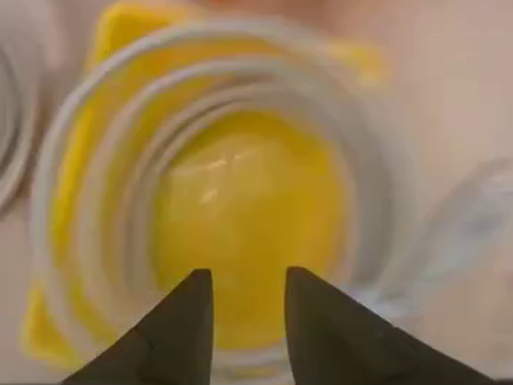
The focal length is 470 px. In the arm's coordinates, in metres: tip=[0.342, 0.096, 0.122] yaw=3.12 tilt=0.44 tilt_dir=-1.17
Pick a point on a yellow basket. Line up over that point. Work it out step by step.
Yellow basket: at (248, 212)
Spot straight below the gripper: (277, 255)
Error right in the image ≈ -0.014 m
Error up in the image ≈ 0.021 m
Image right, in the arm's axes = (cos(yaw), sin(yaw)) = (cos(3.12), sin(3.12)) = (-1.000, 0.022)
Image up, in the arm's axes = (-sin(yaw), cos(yaw)) = (-0.022, -1.000)
Move = error right × image right + error up × image up = -0.014 × (-1.000, 0.022) + 0.021 × (-0.022, -1.000) = (0.014, -0.021) m
Target = tip + move = (0.342, 0.096) + (0.014, -0.021) = (0.356, 0.075) m
Length of the move = √(0.014² + (-0.021)²) = 0.025 m
Lined up before the move (within 0.02 m)? 0.025 ≥ 0.02, so no
